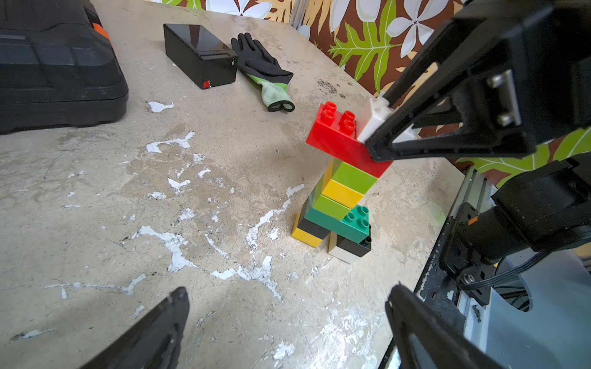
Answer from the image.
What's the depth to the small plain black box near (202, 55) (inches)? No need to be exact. 12 in.
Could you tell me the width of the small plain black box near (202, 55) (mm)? 79 mm.
